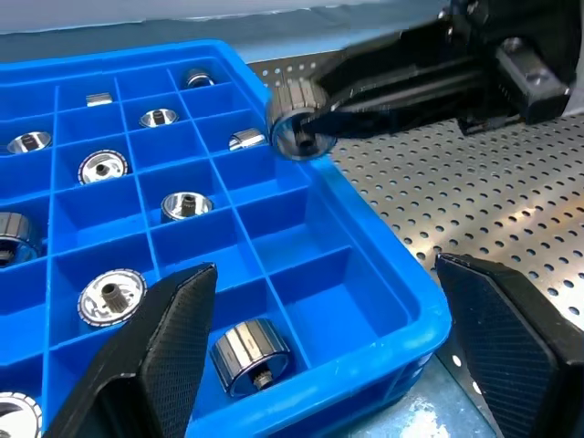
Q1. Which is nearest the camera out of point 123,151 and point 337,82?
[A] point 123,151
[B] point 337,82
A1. B

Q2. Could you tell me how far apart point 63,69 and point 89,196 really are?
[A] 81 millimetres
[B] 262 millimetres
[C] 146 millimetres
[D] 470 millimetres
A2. C

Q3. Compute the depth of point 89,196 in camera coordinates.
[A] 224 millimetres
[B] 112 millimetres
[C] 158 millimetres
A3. A

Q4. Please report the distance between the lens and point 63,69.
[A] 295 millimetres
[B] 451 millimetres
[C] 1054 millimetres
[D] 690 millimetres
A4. A

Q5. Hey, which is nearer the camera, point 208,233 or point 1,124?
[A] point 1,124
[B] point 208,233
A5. B

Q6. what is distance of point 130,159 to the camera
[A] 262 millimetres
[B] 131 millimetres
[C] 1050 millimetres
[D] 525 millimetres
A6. A

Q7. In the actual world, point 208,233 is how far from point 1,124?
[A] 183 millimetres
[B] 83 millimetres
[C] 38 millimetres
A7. A

